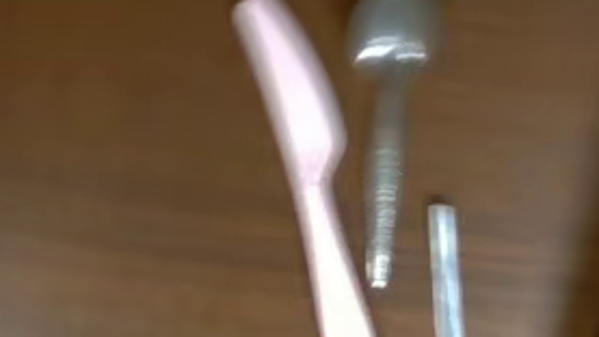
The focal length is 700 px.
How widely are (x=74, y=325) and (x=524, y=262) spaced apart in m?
0.200

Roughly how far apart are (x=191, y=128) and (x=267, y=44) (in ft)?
0.157

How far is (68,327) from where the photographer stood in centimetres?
31.4

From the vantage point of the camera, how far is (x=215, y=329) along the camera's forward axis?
31.6 cm

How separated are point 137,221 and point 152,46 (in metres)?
0.076

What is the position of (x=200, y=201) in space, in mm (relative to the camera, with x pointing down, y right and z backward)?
(14, -43, -301)

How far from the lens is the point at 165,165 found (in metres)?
0.297

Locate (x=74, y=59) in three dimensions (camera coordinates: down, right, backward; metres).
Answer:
(-0.045, -0.094, -0.285)

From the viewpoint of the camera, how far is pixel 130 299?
31.1 centimetres

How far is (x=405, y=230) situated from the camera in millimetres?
307

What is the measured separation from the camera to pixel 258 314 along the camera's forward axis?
0.315 metres

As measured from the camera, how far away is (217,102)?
0.954 ft

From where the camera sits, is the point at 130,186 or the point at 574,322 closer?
the point at 130,186

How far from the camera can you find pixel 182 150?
0.295m

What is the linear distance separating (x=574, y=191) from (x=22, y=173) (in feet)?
0.771

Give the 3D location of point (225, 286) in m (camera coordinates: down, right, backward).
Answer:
(0.051, -0.033, -0.311)

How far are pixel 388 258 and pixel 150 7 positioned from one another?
14.6cm

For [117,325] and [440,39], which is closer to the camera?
[440,39]

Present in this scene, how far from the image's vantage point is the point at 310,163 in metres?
0.296
